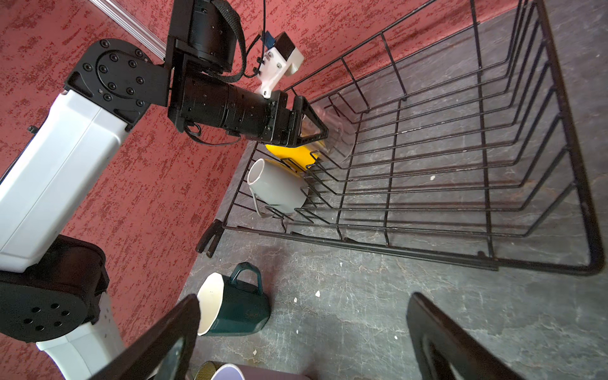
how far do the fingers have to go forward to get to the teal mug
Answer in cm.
approx. 15.8cm
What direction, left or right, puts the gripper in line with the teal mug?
left
